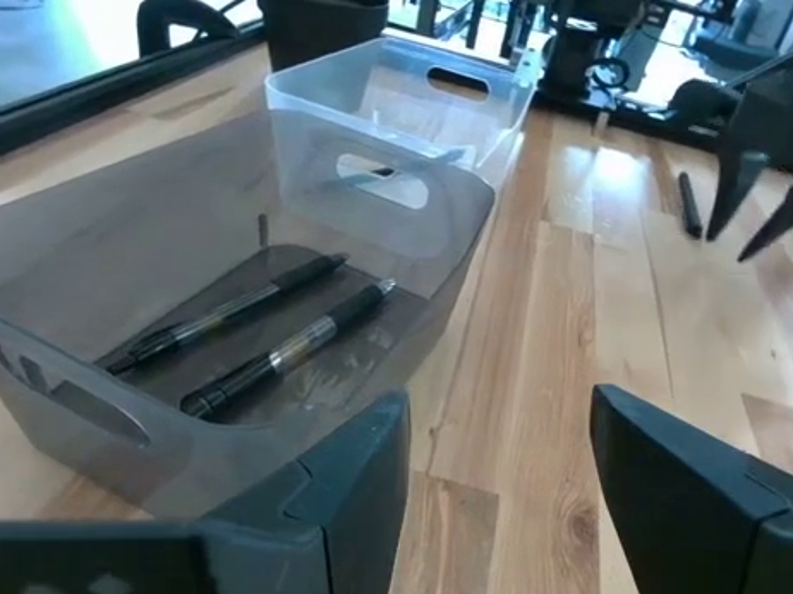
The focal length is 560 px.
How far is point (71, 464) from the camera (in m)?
0.206
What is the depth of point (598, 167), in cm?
56.1
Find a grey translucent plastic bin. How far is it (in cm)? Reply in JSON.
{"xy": [60, 273], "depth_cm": 21.9}
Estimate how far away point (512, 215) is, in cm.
44.1
